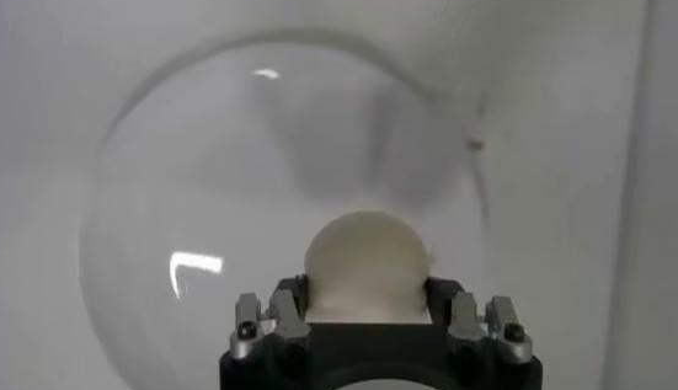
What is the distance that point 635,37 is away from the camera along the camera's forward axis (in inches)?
13.42

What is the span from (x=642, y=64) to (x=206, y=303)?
422 millimetres

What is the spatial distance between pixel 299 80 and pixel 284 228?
11.6cm

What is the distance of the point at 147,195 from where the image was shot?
304 millimetres

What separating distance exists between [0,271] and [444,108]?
1.197ft

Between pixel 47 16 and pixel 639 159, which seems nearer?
pixel 47 16

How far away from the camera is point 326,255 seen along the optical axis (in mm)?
219

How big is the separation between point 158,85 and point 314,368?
0.235 metres

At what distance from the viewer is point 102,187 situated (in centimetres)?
29.1

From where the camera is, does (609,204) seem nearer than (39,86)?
No

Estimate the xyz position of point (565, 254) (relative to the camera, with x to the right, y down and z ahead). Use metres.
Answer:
(0.199, 0.052, 0.347)

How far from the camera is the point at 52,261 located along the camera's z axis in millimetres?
315

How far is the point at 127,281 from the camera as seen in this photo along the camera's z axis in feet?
0.994

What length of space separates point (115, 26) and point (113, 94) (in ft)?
0.169

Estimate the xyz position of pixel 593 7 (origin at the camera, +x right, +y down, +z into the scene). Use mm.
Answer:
(219, -161, 337)

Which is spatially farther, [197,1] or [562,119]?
[562,119]

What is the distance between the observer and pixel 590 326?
35.3 centimetres

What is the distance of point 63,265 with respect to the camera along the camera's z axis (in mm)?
316

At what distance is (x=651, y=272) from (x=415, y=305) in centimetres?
28.0

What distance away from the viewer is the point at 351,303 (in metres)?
0.209

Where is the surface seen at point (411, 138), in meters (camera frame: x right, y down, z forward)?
(0.059, -0.046, 0.323)
